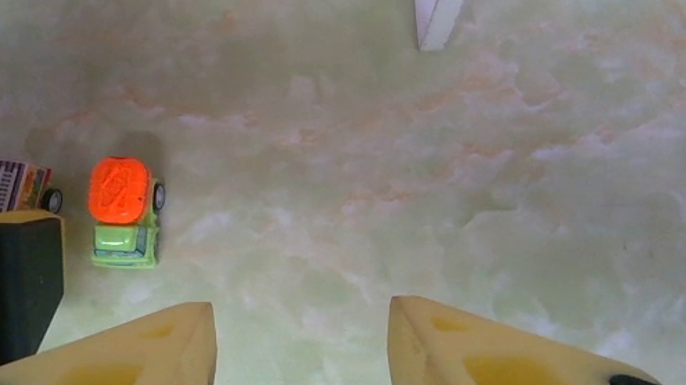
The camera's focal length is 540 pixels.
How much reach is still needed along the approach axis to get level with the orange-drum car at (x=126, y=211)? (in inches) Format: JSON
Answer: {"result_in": 5.0}
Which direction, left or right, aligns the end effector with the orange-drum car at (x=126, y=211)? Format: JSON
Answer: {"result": "left"}
